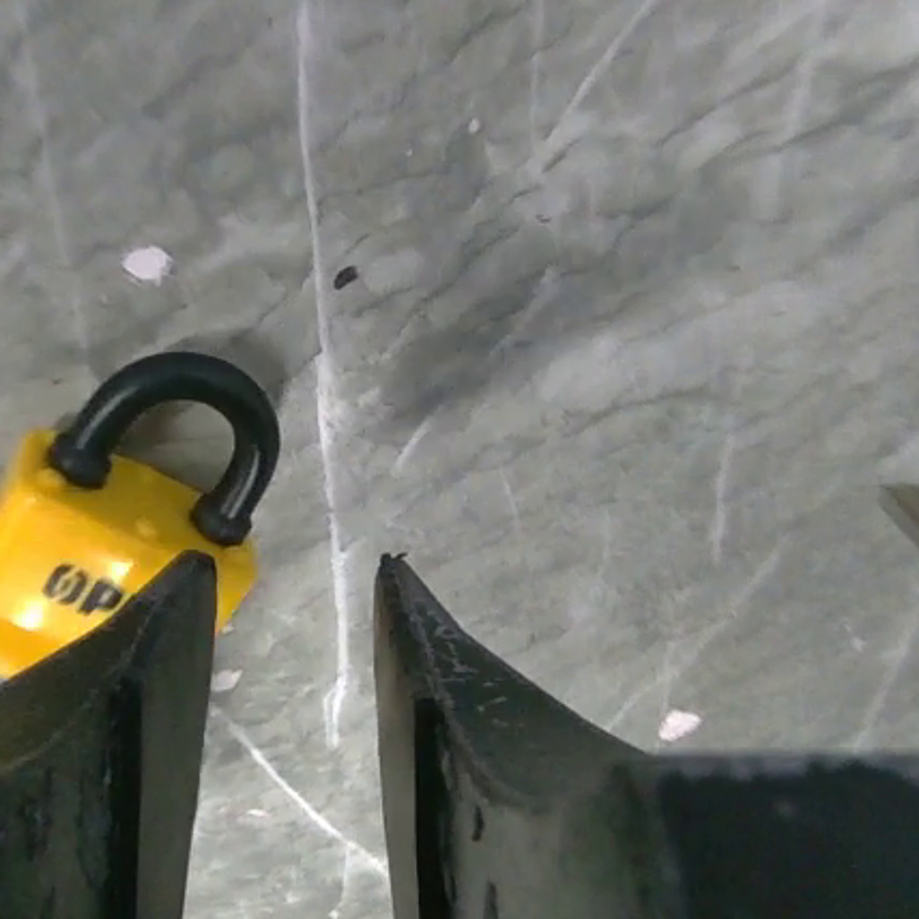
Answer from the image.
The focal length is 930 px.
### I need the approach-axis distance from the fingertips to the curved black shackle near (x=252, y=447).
2.1 centimeters.

